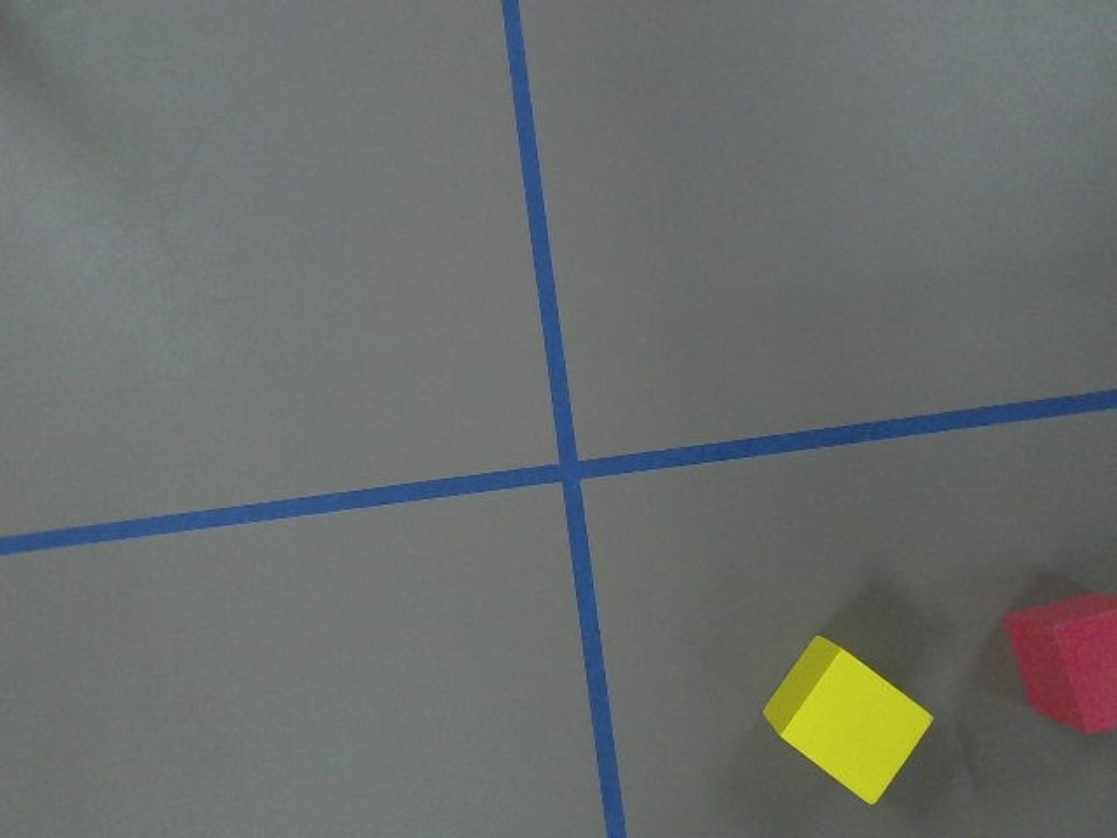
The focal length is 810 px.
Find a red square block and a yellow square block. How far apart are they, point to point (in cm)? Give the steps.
Red square block: at (1065, 641), depth ≈ 36.8 cm
Yellow square block: at (835, 711), depth ≈ 36.9 cm
Offset in the image plane ≈ 11.0 cm
Depth offset = 36.9 - 36.8 = 0.1 cm
Straight-line distance = √(offset in the image plane² + depth offset²) = √(11.0² + 0.1²) = 11.0 cm
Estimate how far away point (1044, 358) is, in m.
0.432
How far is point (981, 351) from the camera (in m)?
0.435
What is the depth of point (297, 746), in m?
0.433
